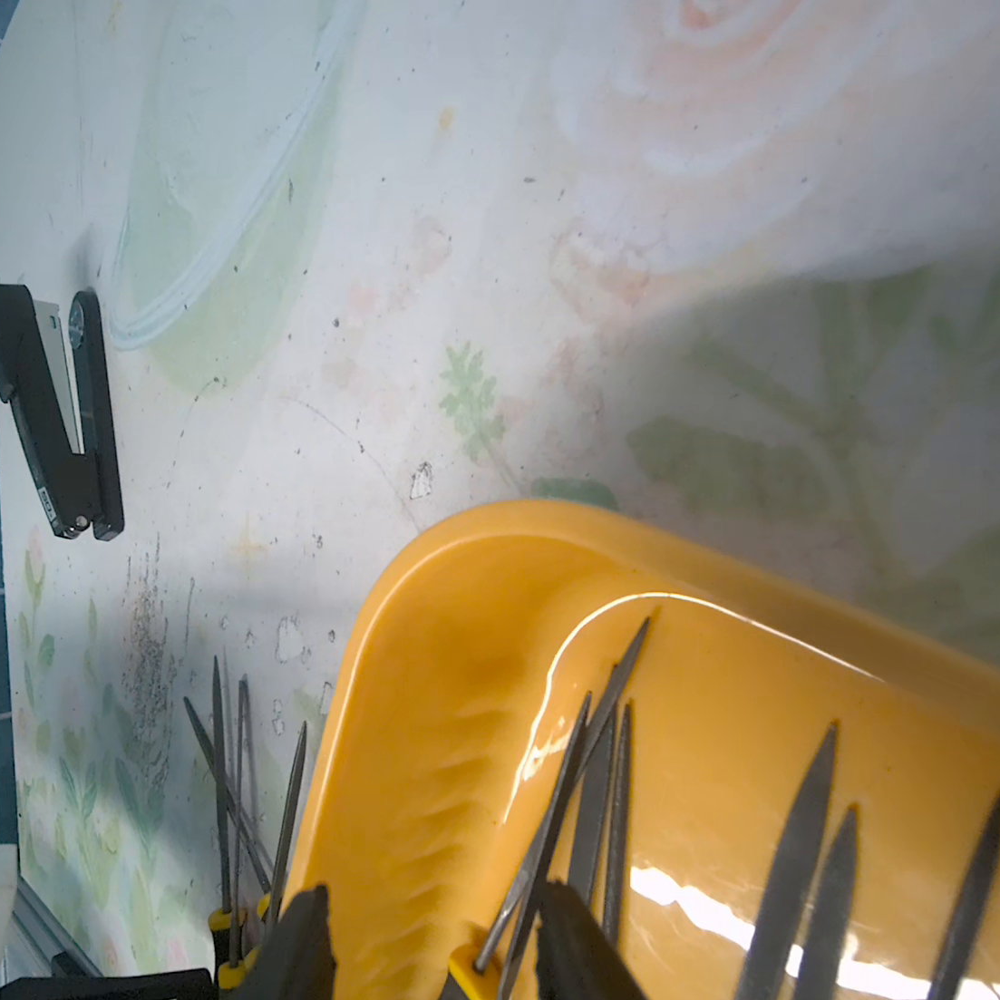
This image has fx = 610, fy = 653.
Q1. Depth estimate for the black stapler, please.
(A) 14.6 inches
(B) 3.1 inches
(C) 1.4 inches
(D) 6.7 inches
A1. A

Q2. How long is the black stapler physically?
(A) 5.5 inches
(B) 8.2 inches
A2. A

